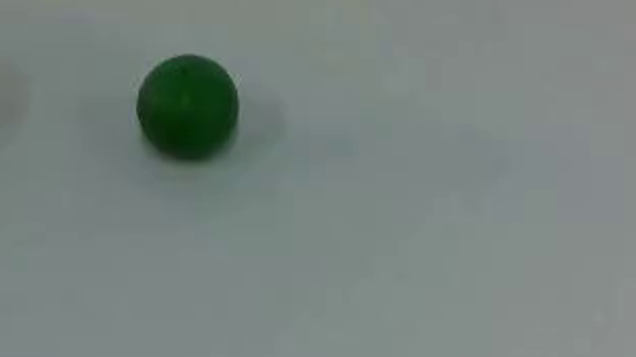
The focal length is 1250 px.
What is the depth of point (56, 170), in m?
0.56
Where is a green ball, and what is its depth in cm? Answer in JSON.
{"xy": [188, 106], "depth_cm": 53.3}
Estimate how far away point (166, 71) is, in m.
0.54
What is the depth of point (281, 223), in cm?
53.1
